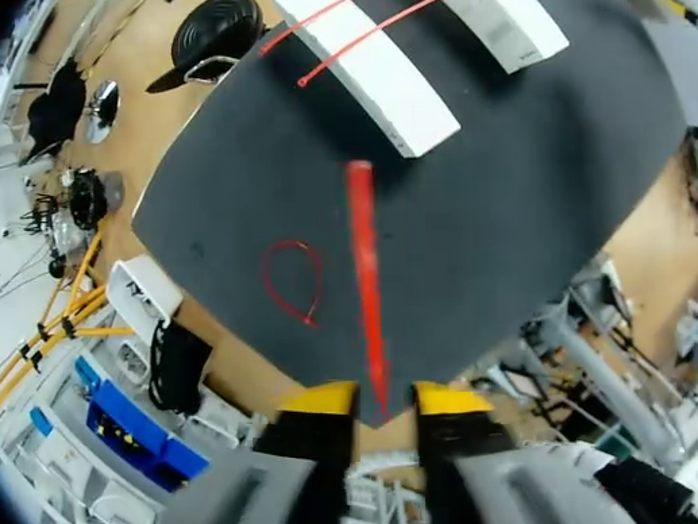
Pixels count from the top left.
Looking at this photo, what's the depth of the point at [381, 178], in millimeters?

Depth: 397 millimeters.

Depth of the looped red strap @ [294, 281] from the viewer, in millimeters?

Depth: 459 millimeters.

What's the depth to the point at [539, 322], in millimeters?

I'd say 1125 millimeters.

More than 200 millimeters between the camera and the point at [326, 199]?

Yes.

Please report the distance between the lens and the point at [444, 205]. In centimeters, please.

Roughly 40.7 centimeters.

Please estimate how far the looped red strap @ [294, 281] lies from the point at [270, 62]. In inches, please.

The distance is about 13.6 inches.

